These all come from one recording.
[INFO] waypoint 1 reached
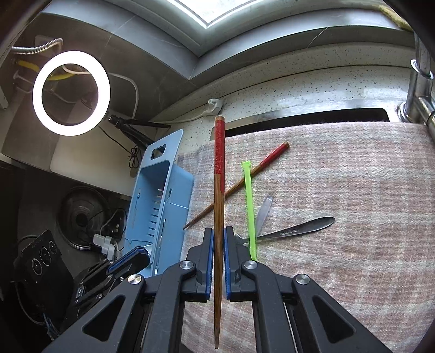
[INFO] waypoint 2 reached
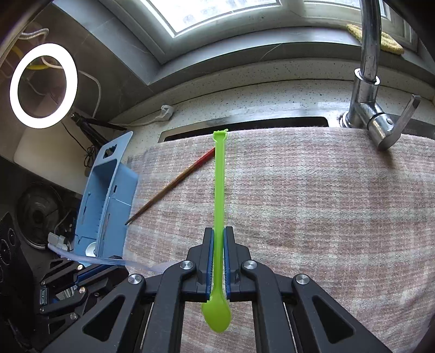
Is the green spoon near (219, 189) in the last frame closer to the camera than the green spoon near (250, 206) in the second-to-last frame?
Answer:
Yes.
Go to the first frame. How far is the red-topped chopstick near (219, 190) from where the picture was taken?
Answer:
Around 11.8 cm.
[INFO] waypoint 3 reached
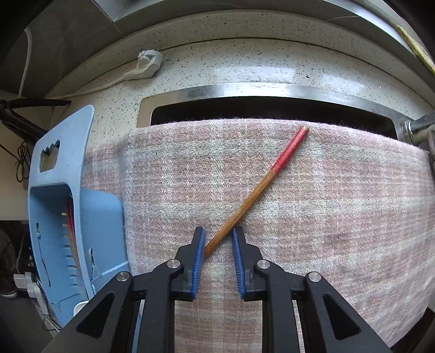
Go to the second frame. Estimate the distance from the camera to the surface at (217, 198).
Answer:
Around 13.1 cm.
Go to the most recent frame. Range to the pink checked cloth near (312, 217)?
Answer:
Around 11.2 cm.
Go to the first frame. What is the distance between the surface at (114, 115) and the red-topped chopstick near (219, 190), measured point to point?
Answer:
Around 42.9 cm.
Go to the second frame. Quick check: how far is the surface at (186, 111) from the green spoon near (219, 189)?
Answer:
Around 30.8 cm.
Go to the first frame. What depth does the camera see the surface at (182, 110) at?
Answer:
Around 46.2 cm.
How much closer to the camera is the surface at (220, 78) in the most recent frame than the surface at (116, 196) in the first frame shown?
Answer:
52.6 cm.
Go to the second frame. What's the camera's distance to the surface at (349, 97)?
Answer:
Around 20.4 cm.
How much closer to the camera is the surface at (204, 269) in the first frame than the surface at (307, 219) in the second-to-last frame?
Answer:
7.8 cm.
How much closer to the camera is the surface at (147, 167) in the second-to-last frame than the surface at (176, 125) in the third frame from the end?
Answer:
19.3 cm.
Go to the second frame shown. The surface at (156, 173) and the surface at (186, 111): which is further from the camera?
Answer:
The surface at (186, 111).
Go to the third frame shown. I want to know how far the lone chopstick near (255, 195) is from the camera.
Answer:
Around 11.8 cm.
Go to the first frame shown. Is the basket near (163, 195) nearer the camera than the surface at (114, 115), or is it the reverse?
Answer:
The basket near (163, 195).
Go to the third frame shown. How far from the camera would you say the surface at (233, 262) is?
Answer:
Around 12.0 cm.
